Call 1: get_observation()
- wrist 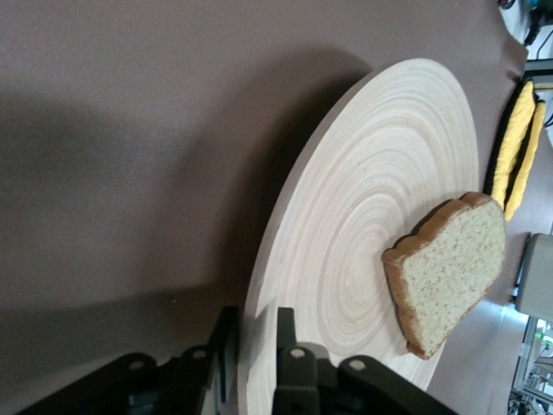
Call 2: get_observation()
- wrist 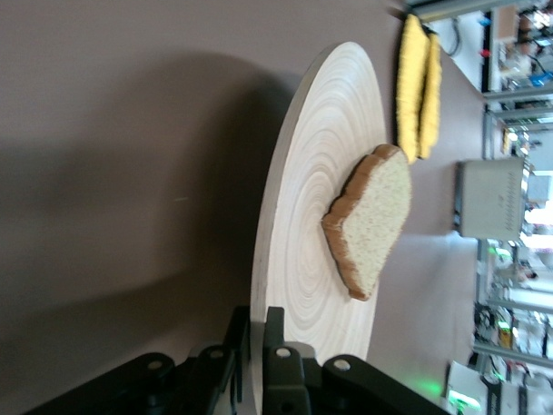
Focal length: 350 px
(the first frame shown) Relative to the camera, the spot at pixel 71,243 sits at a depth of 13 centimetres.
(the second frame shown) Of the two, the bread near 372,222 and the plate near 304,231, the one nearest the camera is the plate.
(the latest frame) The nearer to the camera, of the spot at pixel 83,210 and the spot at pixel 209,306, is the spot at pixel 83,210.
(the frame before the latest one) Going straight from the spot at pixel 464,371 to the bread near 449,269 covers 52 centimetres.
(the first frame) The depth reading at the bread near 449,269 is 32 centimetres.
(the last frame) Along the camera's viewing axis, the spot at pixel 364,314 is 36 centimetres out.
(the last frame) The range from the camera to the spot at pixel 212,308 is 25 centimetres.
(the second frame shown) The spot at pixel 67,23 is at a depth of 16 centimetres.
